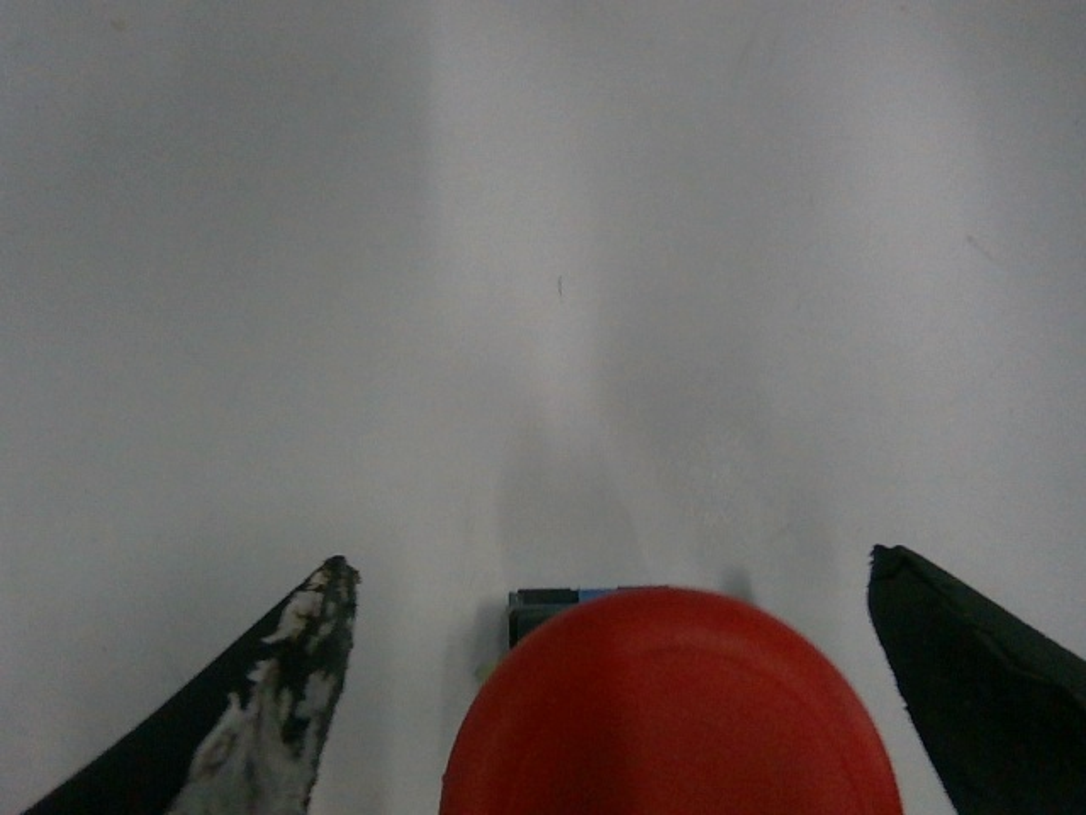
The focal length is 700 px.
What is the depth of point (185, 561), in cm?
12.1
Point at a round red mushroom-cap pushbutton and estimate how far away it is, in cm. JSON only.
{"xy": [654, 700], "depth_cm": 6.8}
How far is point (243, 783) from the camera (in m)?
0.069
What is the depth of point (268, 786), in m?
0.074
